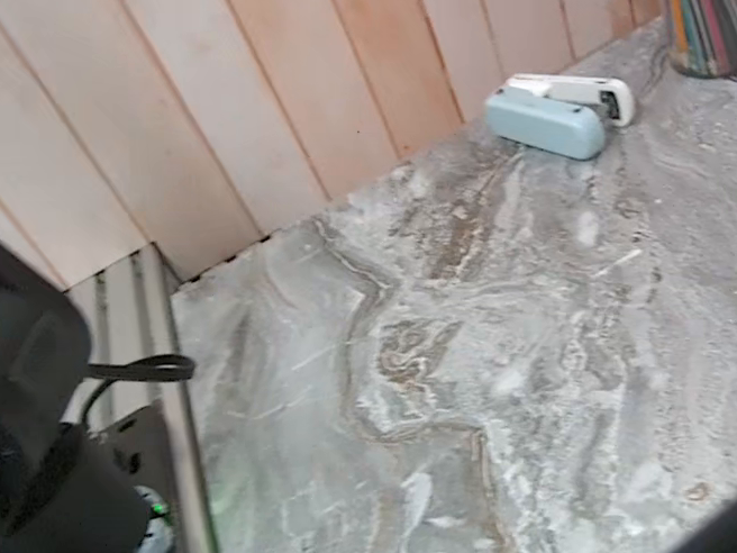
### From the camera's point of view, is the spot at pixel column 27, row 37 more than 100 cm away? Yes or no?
no

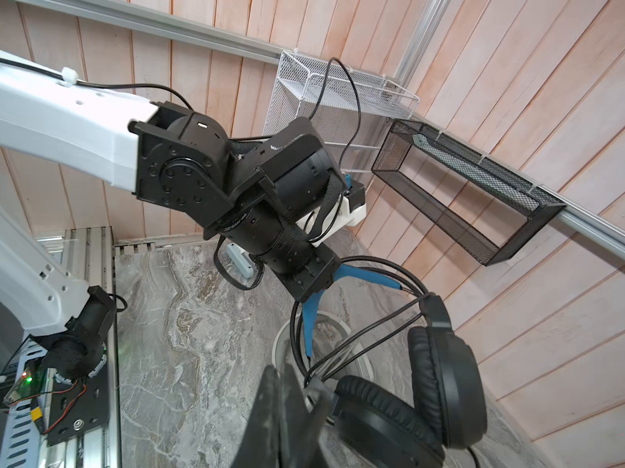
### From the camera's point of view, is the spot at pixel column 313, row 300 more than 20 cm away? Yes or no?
yes

